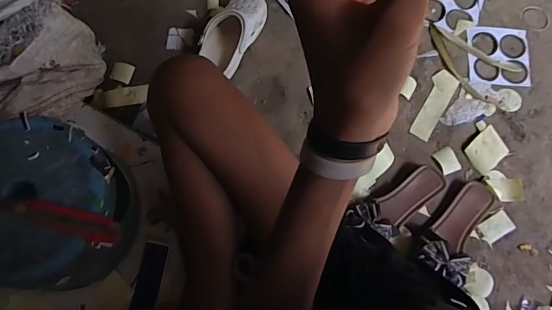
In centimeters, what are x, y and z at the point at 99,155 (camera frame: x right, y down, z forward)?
(-24.8, 0.0, 50.1)

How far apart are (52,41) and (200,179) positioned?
0.399m

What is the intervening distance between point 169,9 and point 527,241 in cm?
90.6

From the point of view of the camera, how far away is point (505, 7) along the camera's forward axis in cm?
94.7

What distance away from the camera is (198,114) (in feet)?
1.683

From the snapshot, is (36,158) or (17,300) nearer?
(36,158)

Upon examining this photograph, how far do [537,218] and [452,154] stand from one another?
7.68 inches

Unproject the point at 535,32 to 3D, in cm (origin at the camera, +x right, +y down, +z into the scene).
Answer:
(56.9, -27.1, 93.4)

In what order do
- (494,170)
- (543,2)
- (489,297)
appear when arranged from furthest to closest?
(543,2)
(494,170)
(489,297)

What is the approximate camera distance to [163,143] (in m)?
0.518

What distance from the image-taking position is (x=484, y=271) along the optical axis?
0.759 m

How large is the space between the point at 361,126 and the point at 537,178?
76.6cm

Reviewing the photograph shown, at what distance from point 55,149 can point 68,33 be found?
0.968ft

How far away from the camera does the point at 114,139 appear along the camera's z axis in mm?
656

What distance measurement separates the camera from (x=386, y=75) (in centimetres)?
21.1

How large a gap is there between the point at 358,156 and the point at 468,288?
62.5 centimetres

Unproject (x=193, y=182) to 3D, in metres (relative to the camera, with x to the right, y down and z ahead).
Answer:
(-0.118, 0.040, 0.520)

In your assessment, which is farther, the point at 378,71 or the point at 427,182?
the point at 427,182

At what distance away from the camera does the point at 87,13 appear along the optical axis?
846 mm

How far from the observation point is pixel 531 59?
914mm

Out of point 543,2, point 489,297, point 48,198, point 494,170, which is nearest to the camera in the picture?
point 48,198

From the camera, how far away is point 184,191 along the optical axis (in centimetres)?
52.3
